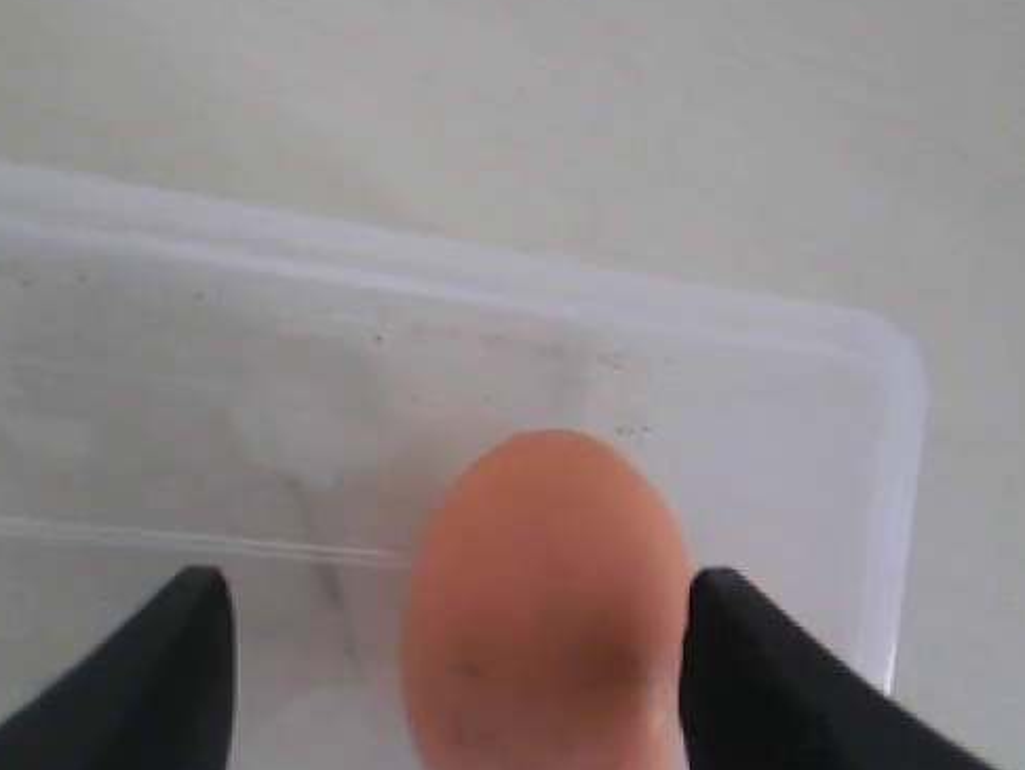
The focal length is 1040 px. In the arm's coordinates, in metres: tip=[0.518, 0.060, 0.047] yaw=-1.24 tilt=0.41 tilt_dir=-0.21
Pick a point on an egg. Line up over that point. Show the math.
Egg: at (545, 640)
Spot straight below the gripper: (448, 611)
Offset right in the picture: about 0.012 m
Offset up in the picture: about -0.003 m
Picture right, in the arm's axes = (cos(yaw), sin(yaw)) = (cos(-1.24), sin(-1.24)) = (0.325, -0.946)
Picture up, in the arm's axes = (-sin(yaw), cos(yaw)) = (0.946, 0.325)
Move = offset right * picture right + offset up * picture up = 0.012 * (0.325, -0.946) + (-0.003) * (0.946, 0.325) = (0.001, -0.012) m
Goal = tip + move = (0.518, 0.060) + (0.001, -0.012) = (0.519, 0.048) m
Length of the move = sqrt(0.001^2 + (-0.012)^2) = 0.012 m
Lined up before the move (within 0.02 m)? 0.012 < 0.02, so yes
